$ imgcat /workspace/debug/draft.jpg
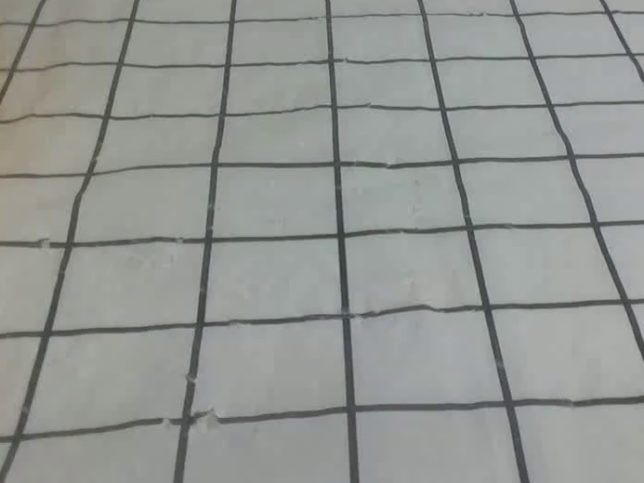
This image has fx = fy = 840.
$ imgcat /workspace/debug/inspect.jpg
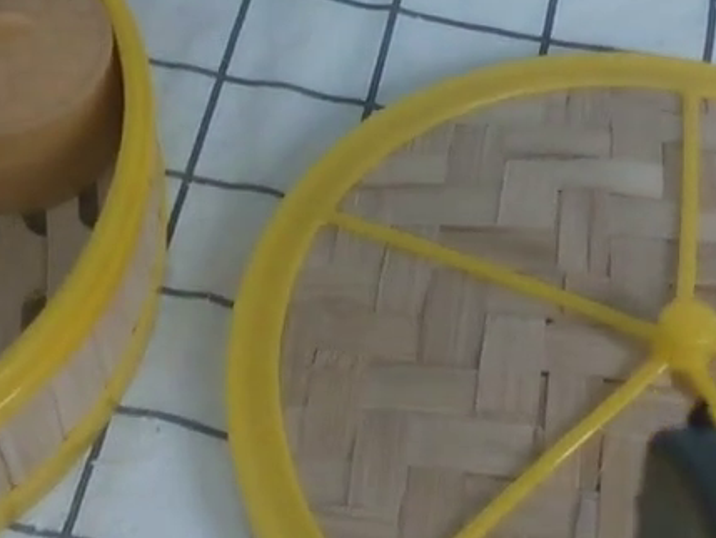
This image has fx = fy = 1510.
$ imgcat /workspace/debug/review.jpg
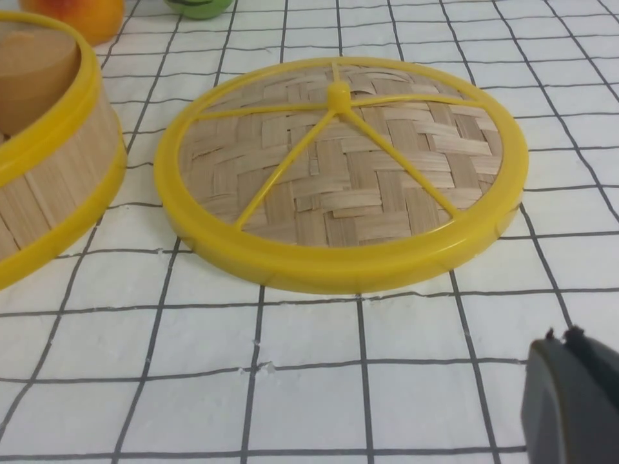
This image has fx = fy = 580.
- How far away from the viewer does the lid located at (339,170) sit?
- 315 mm
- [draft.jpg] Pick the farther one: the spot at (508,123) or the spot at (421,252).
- the spot at (508,123)
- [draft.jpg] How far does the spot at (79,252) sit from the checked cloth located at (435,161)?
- 141 mm
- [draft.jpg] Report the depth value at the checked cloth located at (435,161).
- 340 mm
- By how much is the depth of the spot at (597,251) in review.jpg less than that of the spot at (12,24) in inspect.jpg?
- 100 mm
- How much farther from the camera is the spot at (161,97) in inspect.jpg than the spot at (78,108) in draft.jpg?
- 99 mm
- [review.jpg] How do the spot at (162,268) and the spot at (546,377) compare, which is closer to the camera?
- the spot at (546,377)
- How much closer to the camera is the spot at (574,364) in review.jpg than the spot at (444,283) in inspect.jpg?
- 308 mm
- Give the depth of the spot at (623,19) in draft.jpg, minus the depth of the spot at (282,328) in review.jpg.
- 137 mm
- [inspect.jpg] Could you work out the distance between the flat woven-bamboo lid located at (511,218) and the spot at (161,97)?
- 122 mm
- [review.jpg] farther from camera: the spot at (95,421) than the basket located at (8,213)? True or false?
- false
